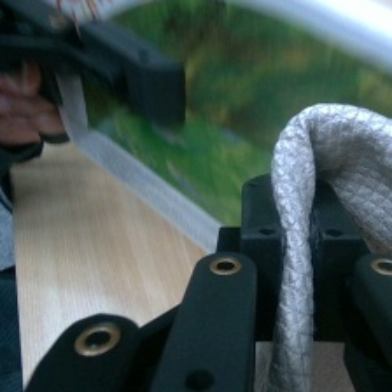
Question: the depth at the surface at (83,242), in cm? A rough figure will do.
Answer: About 29 centimeters

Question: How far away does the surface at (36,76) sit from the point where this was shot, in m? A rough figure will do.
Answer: About 0.20 meters

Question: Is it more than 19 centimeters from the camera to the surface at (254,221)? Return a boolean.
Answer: False

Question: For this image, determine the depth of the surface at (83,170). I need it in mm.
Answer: About 341 millimeters

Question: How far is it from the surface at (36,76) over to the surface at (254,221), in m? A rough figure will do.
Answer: About 0.17 meters

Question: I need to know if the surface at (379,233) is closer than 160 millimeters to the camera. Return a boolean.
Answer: True

